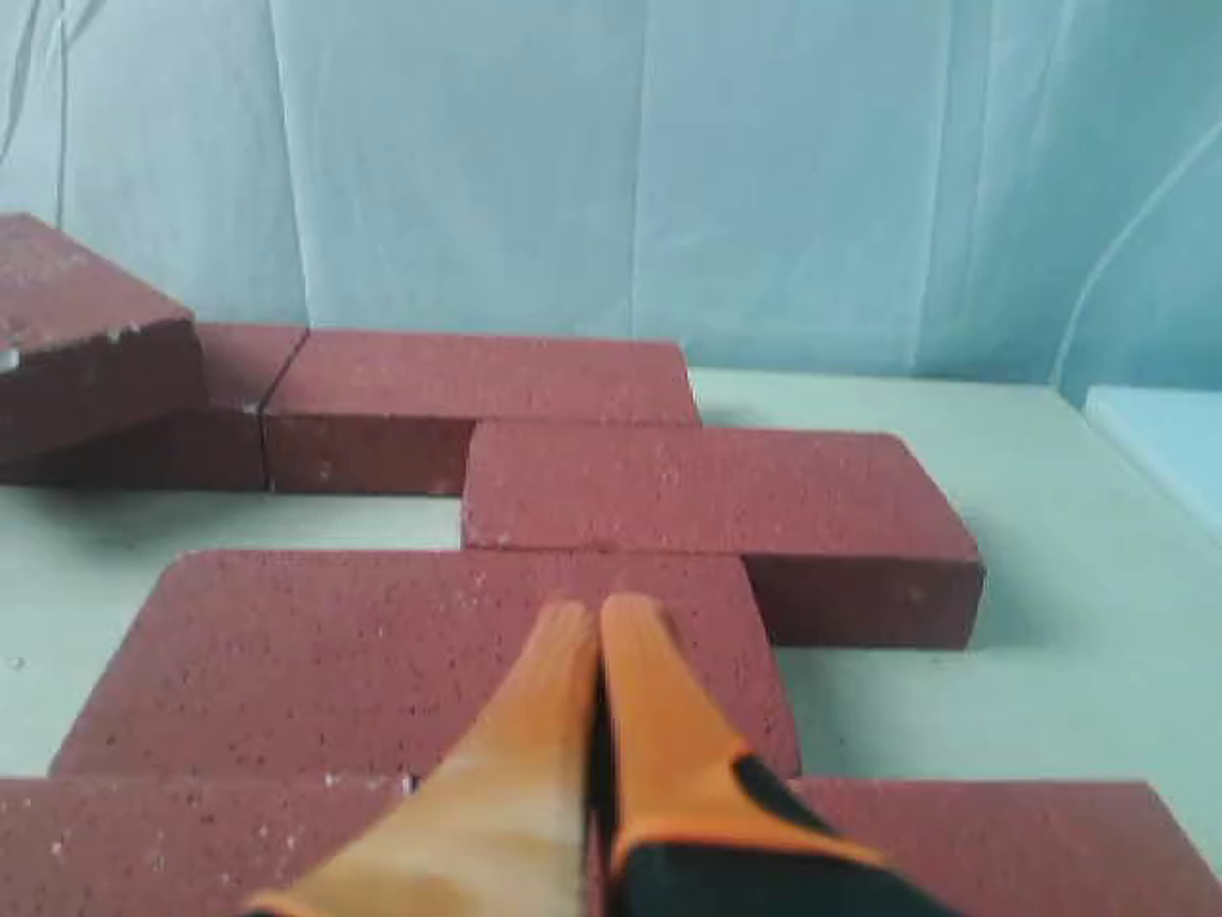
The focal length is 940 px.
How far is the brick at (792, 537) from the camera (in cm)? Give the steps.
Real size ~ 23.1 cm
Edges: (462, 529), (974, 542)
Apparent size = sqrt((974 - 462)**2 + (542 - 529)**2) = 512 px
Depth = focal length * real size / apparent size = 940 * 23.1 / 512 = 42.4 cm
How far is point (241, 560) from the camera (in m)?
0.381
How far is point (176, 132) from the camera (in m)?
0.667
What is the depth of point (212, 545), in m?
0.476
